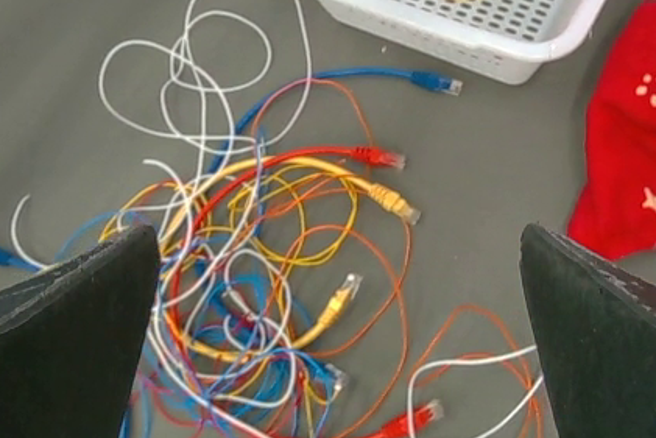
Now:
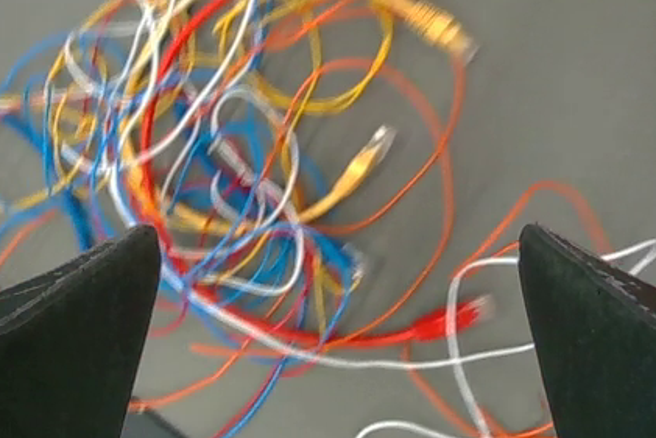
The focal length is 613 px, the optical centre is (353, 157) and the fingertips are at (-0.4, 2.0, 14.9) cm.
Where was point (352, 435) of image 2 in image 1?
out of view
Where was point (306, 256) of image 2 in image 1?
[297, 375]
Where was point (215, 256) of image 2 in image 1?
[226, 378]
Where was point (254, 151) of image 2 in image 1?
[257, 296]
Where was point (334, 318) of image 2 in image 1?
[320, 423]
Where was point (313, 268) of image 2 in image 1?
[303, 386]
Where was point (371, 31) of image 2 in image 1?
[342, 205]
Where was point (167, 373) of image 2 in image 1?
out of view
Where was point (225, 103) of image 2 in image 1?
[234, 260]
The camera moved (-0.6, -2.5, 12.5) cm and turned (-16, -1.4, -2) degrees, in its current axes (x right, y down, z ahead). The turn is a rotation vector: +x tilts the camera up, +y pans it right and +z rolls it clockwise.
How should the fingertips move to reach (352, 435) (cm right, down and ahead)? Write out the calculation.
In image 1: out of view, so can't triangulate
Depth by eye ≈ 32.5 cm
Right of the camera = (x - centre x) * depth / focal length = (352 - 353) * 32.5 / 613 = -0.1 cm
Down from the camera = (y - centre y) * depth / focal length = (435 - 157) * 32.5 / 613 = 14.7 cm
From the fingertips = (right, down, depth) - fingertips = (-0.1, 14.7, 32.5) - (-0.4, 2.0, 14.9) = (0.3, 12.7, 17.6) cm
Is that point where the fingertips would close? no
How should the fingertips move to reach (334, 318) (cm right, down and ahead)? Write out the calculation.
In image 1: (320, 423)
Lens distortion: small
Corrected for the turn = (320, 423) rotated by (16, 1.4, 2) degrees = (331, 236)
Shift in y = 236 - 318 = -82 px
Pixels from centre = 236 - 157 = 79 px
Depth = (focal length * move down - pixels from centre * move ahead) / shift = (613 * (-2.5) - 79 * 12.5) / (-82) = (-1532.5 - 987.5) / (-82) = -2520 / (-82) = 30.7 cm
Right of the camera = (x - centre x) * depth / focal length = (334 - 353) * 30.7 / 613 = -1.0 cm
Down from the camera = (y - centre y) * depth / focal length = (318 - 157) * 30.7 / 613 = 8.1 cm
From the fingertips = (right, down, depth) - fingertips = (-1.0, 8.1, 30.7) - (-0.4, 2.0, 14.9) = (-0.6, 6.1, 15.8) cm
Is that point where the fingertips would close? no
